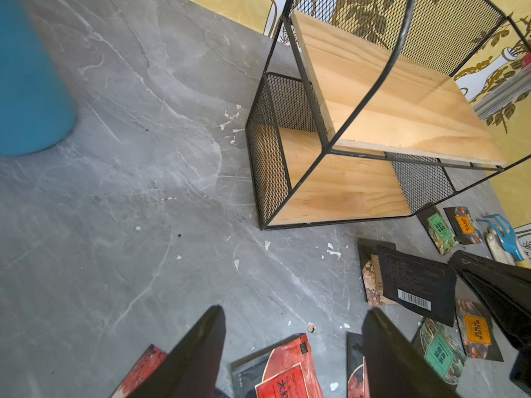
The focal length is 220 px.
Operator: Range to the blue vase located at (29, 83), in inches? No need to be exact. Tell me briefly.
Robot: Roughly 7 inches from the viewpoint.
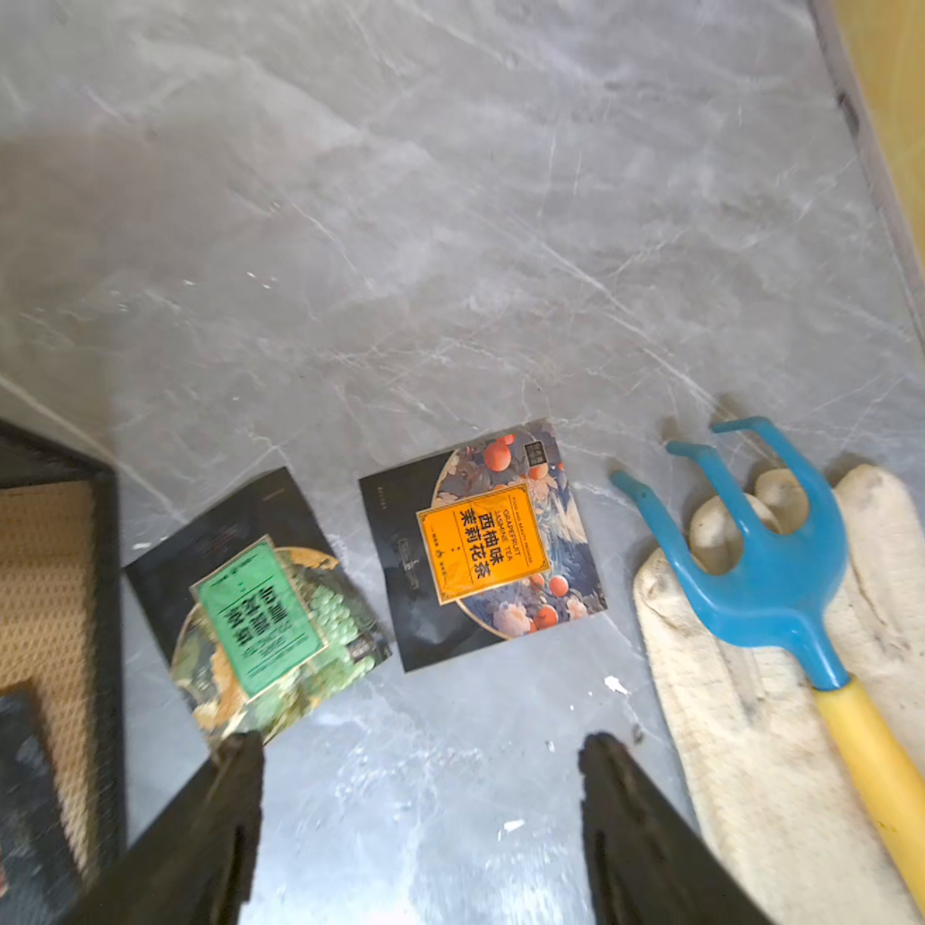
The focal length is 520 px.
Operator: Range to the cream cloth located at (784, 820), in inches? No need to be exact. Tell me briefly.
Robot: Roughly 8 inches from the viewpoint.
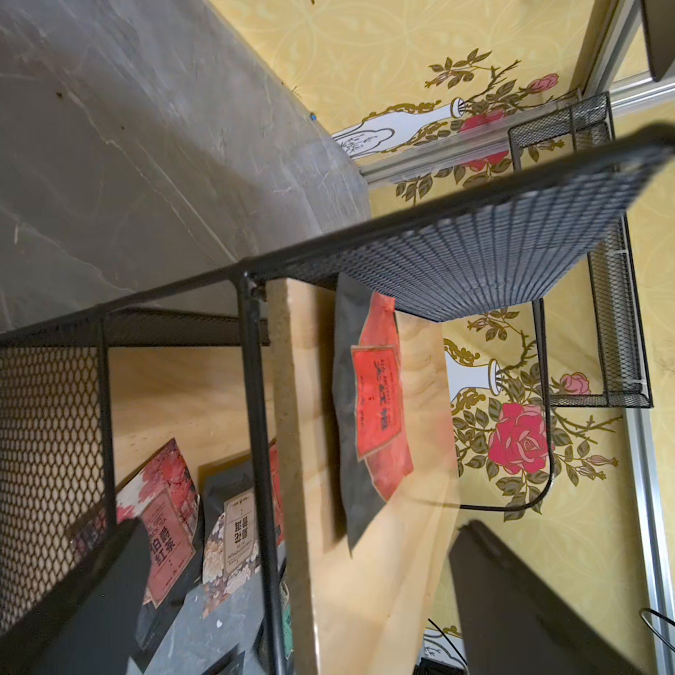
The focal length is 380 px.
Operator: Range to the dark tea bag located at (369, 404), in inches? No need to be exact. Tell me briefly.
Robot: Roughly 5 inches from the viewpoint.
